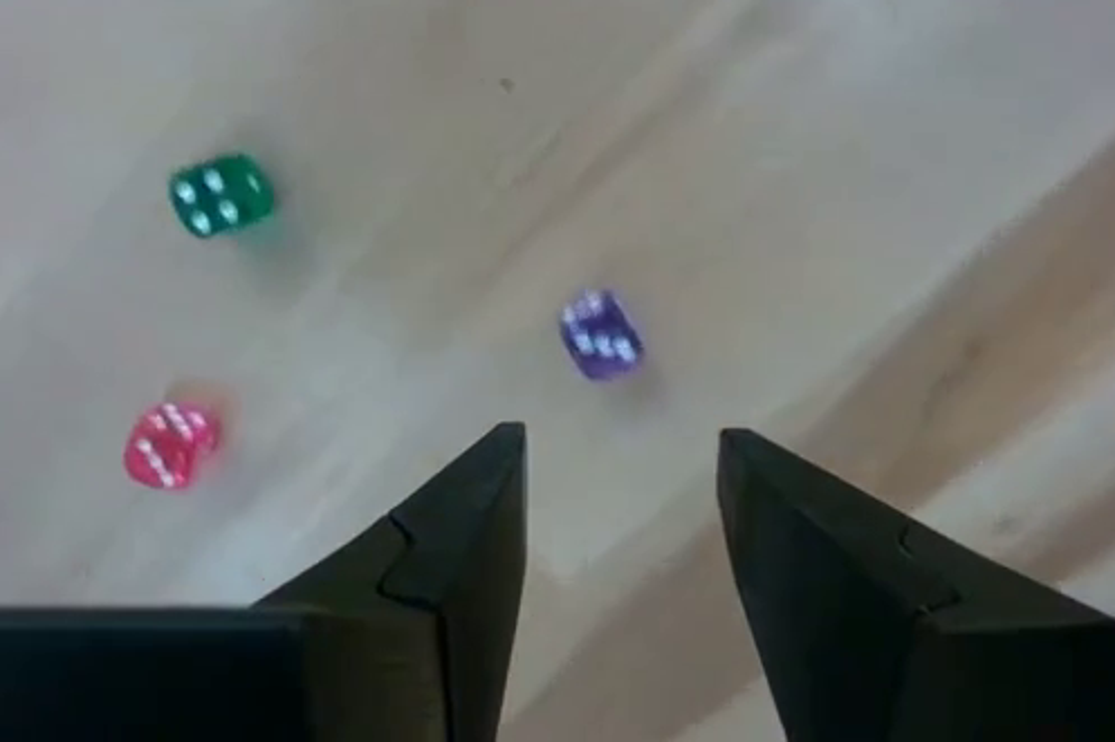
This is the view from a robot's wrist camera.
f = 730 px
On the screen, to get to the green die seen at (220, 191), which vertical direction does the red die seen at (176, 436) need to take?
up
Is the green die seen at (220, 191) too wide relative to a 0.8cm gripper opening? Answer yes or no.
Yes
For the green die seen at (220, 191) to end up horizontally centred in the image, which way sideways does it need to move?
right
